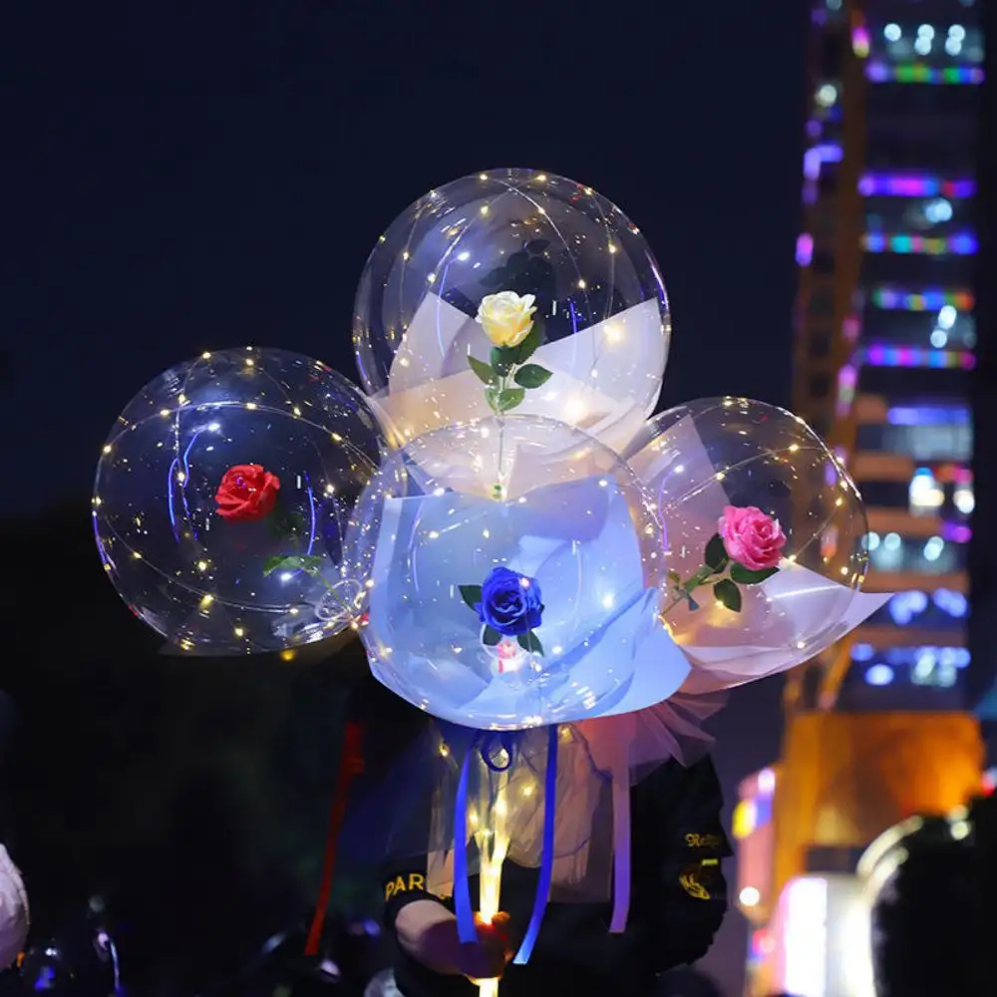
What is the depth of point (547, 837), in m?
5.464
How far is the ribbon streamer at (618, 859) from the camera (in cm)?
556.1
